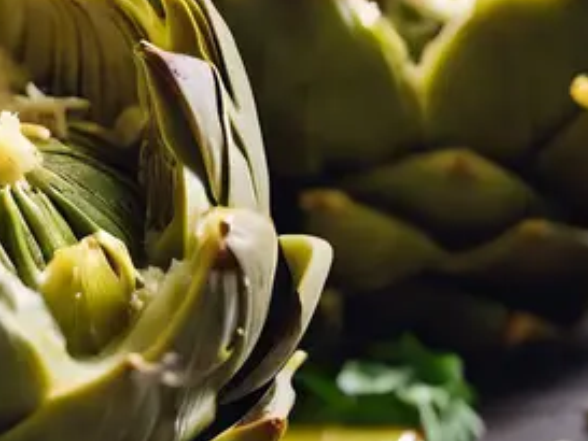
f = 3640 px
<question>In three-dimensional space, how far apart are the fresh herb sprig at (399, 396) and the surface at (130, 16)? Round it.</question>
<answer>I'd say 0.08 meters.</answer>
<question>Range to the fresh herb sprig at (399, 396)? Round it.</question>
<answer>The fresh herb sprig at (399, 396) sits about 0.55 meters away.</answer>
<question>Find the depth of the surface at (130, 16). Round it.</question>
<answer>Close to 0.51 meters.</answer>
<question>Give the depth of the surface at (436, 80) relative to the camera. Round it.</question>
<answer>Depth: 0.56 meters.</answer>
<question>What's the 3D distance the surface at (436, 80) to the surface at (474, 302)? Round it.</question>
<answer>About 0.04 meters.</answer>
